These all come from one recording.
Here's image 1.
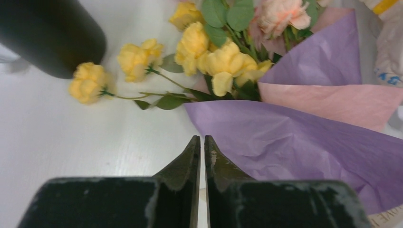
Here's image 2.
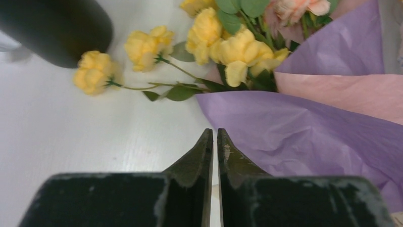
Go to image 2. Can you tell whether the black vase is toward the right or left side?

left

